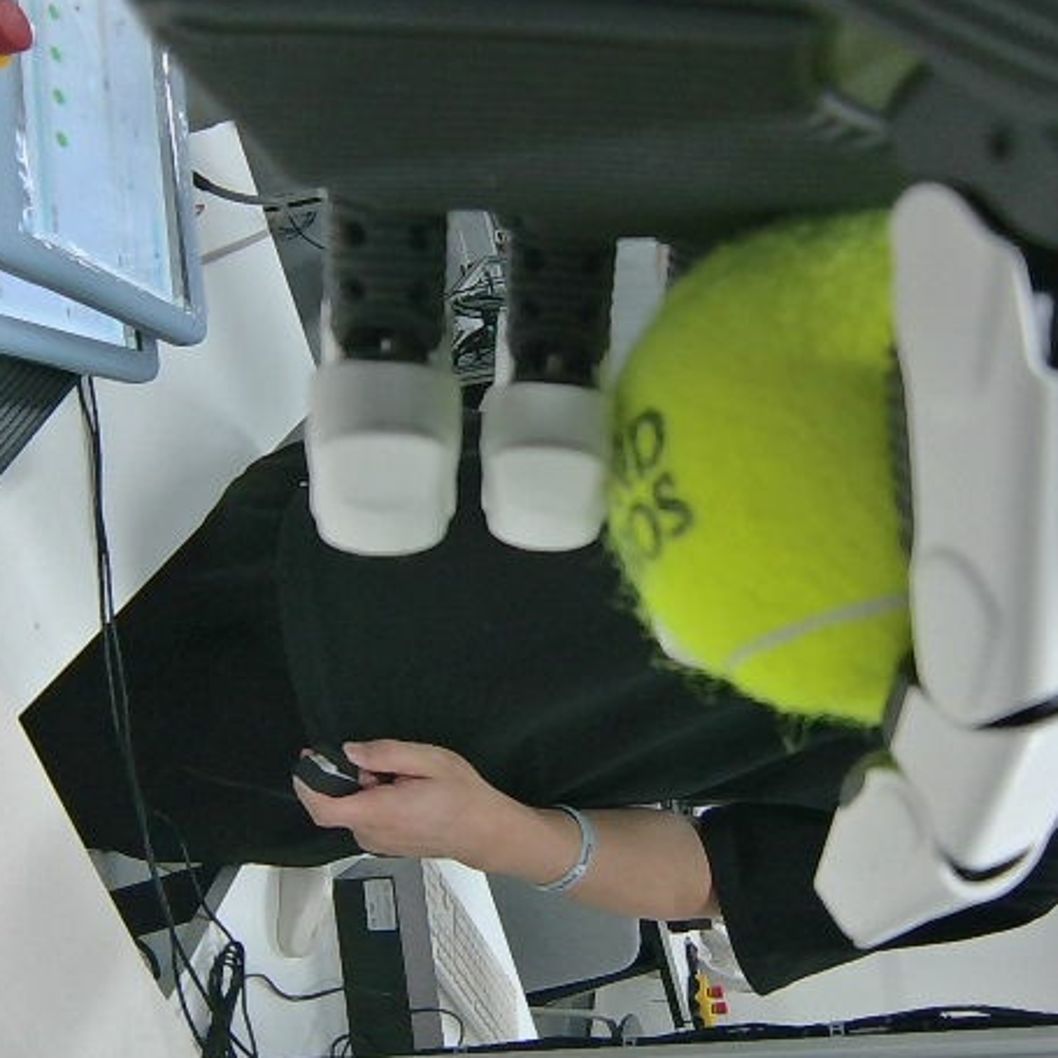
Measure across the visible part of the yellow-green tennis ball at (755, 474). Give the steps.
True size ≈ 5.2 cm
Edges: (740, 240), (770, 706)
Size in the image = √((770 - 740)² + (706 - 240)²) = 467 px
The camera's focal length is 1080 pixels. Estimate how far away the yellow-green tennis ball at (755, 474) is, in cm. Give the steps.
Depth = focal length · true size / size in the image = 1080 · 5.2 / 467 = 12.0 cm
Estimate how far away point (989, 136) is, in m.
0.073
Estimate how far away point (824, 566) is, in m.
0.111
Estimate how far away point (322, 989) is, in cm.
105.1
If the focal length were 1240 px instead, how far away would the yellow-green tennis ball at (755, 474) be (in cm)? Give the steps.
Depth = focal length · true size / size in the image = 1240 · 5.2 / 467 = 13.8 cm
